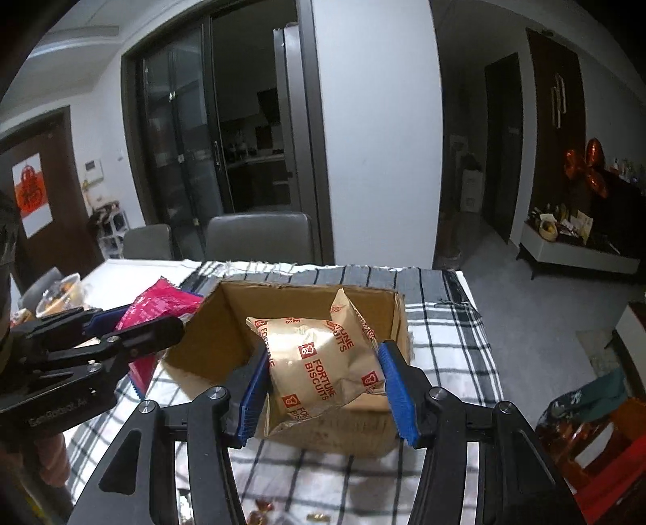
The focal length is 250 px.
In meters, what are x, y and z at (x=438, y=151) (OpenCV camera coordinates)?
(0.551, -0.627, 1.027)

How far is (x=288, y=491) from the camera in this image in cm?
20.8

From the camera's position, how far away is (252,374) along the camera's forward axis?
3.42 inches

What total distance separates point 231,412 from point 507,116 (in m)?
3.111

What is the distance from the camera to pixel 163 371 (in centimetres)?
36.1

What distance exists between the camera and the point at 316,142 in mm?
1135

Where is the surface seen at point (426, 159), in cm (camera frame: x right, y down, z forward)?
(49.8, -59.0, 106.5)

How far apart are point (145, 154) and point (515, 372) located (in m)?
2.916

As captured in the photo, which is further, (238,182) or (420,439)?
(238,182)

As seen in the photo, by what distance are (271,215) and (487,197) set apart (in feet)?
10.061

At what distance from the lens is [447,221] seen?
192.8 cm

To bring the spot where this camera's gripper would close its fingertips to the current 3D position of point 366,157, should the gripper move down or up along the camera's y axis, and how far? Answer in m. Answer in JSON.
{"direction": "up", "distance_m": 0.637}

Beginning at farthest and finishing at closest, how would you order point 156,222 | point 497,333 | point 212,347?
point 156,222 > point 497,333 > point 212,347

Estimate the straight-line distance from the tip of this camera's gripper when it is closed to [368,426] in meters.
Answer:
0.094

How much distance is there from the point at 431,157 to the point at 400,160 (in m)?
0.161

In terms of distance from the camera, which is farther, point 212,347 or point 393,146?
point 393,146

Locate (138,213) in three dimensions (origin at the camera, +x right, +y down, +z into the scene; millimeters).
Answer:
(-1581, -540, 1598)

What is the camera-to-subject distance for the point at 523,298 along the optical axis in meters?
1.440

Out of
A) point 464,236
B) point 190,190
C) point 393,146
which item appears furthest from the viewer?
point 464,236

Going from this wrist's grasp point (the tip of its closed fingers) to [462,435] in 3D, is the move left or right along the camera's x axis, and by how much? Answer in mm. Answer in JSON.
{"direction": "right", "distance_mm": 40}

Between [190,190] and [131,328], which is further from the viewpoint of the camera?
[190,190]

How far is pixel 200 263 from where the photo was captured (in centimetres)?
70.2

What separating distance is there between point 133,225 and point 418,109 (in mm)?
2292

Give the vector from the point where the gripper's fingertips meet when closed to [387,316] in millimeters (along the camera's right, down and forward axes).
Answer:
(71, 9, 158)

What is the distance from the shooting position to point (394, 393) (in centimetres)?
8.8

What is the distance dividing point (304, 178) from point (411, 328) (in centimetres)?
124.4

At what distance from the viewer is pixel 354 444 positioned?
0.668ft
